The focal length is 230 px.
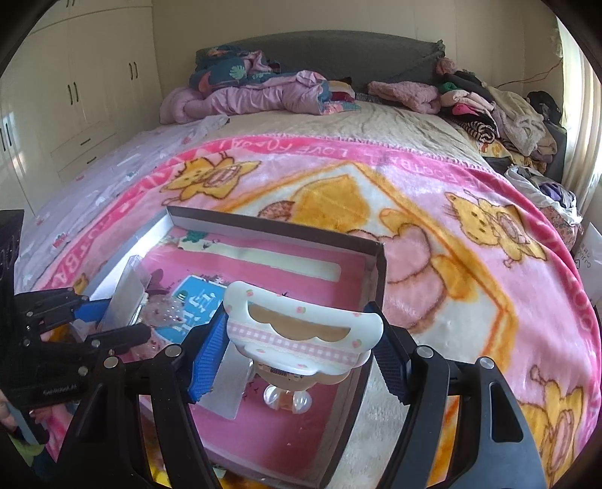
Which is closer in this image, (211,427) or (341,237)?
(211,427)

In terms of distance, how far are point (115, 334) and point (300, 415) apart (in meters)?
0.15

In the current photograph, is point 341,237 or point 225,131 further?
point 225,131

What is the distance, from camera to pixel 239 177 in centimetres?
43.0

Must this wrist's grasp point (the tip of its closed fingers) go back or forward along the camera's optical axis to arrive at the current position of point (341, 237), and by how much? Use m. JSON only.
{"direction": "forward", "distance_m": 0.109}

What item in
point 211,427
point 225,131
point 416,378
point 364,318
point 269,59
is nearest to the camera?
point 416,378

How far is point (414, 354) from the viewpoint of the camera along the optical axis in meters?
0.07

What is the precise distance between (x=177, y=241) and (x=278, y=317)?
0.851ft

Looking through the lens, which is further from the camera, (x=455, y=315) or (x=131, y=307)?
(x=455, y=315)

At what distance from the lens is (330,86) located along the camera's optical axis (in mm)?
1332

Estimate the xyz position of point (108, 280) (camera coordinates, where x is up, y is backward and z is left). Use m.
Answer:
(-0.042, -0.217, 0.242)

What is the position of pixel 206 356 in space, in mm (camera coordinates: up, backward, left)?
(-42, -77, 36)

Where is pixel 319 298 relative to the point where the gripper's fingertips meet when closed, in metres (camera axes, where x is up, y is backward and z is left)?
(-0.013, -0.093, -0.019)

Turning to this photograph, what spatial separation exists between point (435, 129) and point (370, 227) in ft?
2.87

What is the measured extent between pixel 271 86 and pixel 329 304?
1.20 meters

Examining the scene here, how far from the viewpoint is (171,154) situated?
2.196ft

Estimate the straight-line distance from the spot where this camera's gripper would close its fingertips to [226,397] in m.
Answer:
0.10

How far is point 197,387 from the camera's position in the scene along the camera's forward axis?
0.06 metres

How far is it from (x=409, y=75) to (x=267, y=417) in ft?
6.46

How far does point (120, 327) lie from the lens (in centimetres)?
12.8

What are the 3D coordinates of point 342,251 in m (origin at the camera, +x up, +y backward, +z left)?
(-0.004, -0.246, -0.046)

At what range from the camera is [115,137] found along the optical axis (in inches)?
62.46

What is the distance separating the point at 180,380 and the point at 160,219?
296 mm

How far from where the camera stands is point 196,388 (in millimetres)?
63

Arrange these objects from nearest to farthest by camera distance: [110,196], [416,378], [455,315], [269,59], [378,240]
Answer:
1. [416,378]
2. [455,315]
3. [378,240]
4. [110,196]
5. [269,59]

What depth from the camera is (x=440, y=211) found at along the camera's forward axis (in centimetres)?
32.6

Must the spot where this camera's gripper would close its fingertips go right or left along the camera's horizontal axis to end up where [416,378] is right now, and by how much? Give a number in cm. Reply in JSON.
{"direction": "right", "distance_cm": 4.1}
